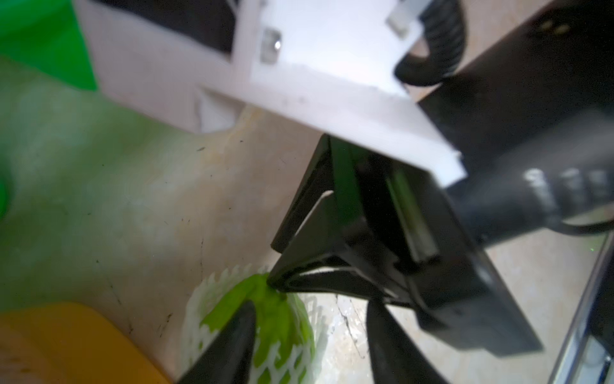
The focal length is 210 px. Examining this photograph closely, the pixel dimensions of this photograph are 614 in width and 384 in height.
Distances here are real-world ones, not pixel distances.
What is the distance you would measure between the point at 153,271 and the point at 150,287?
0.011 m

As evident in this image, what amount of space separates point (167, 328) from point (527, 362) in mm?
313

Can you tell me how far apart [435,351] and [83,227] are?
300mm

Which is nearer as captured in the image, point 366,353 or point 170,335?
point 170,335

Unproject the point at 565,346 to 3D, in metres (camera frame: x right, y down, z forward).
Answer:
(0.245, 0.141, 0.206)

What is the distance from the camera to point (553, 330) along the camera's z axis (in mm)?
209

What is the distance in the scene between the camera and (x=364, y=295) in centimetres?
10.9

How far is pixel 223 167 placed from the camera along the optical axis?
188mm

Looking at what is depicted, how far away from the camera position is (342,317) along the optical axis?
18.1 cm

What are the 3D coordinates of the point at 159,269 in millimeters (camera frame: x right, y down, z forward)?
(-116, 57, 165)

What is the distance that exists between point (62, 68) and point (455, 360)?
0.368 m

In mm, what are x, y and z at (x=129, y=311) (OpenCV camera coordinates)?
(-132, 83, 157)

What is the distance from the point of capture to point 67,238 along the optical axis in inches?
6.28

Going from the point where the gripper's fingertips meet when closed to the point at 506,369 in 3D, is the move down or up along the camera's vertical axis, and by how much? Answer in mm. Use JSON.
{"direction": "down", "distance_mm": 101}

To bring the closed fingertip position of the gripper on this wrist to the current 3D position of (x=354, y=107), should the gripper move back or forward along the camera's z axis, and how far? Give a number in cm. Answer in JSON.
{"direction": "back", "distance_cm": 4.6}

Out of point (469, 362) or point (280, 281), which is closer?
point (280, 281)

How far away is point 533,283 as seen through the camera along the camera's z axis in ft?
0.706

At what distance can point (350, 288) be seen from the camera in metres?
0.112

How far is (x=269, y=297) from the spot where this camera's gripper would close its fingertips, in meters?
0.031

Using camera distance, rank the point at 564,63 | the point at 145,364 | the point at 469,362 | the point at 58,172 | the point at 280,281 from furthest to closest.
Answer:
the point at 469,362, the point at 58,172, the point at 145,364, the point at 280,281, the point at 564,63

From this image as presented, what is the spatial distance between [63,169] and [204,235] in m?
0.117

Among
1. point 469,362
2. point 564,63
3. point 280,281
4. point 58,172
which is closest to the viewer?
point 564,63

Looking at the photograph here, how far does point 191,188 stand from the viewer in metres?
0.180

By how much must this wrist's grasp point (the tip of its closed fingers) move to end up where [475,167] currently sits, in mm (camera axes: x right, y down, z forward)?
(44, -56, -37)

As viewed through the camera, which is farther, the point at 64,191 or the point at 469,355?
the point at 469,355

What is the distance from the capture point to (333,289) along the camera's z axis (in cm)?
11.4

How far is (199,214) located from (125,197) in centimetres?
5.7
